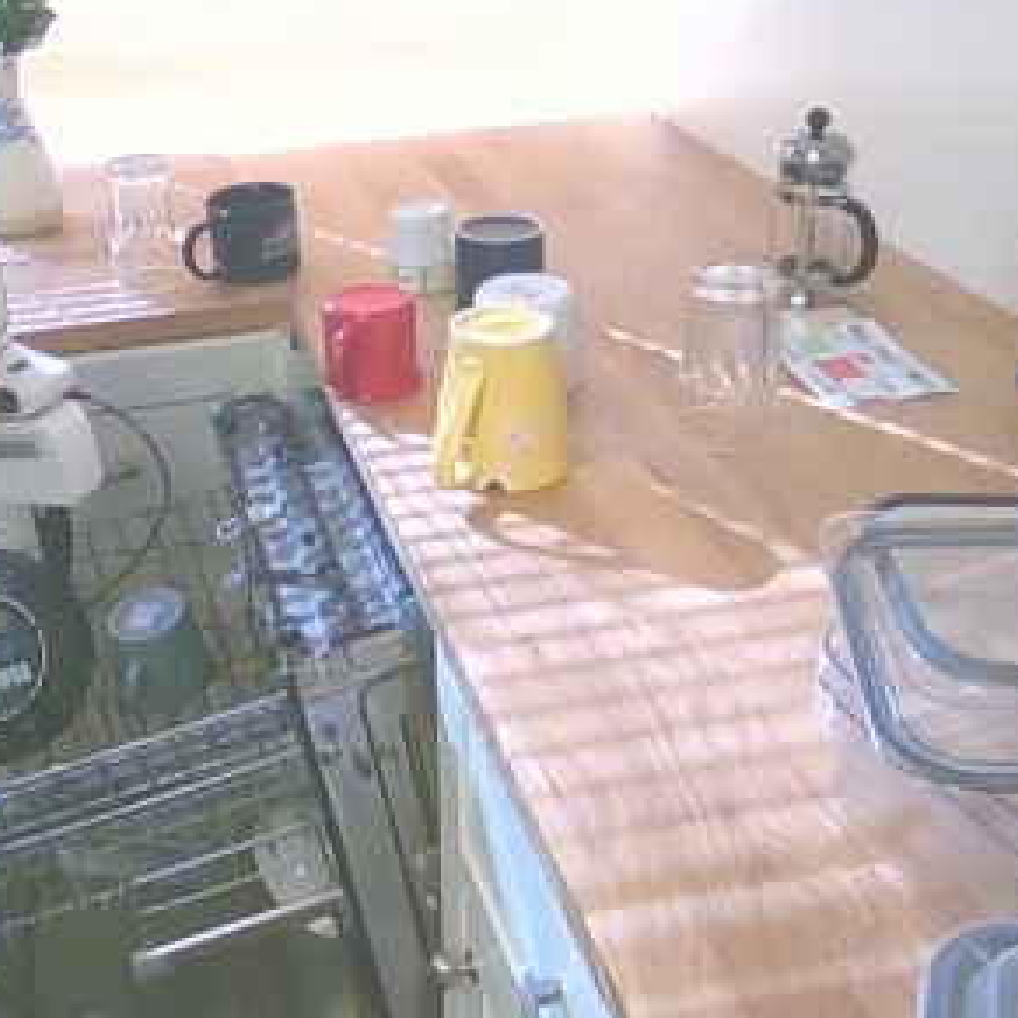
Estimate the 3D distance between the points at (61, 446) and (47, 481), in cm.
3.8
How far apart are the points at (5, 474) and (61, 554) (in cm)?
8.3
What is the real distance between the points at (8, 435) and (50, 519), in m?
0.075
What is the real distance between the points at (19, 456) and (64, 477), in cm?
4.2
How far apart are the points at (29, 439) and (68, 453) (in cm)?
3.6
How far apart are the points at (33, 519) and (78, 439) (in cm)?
8.4
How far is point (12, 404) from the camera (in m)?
1.018
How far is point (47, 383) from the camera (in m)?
1.031
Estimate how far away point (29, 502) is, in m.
1.073
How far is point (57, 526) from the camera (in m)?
1.085
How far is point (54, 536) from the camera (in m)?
1.082
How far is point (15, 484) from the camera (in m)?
1.063
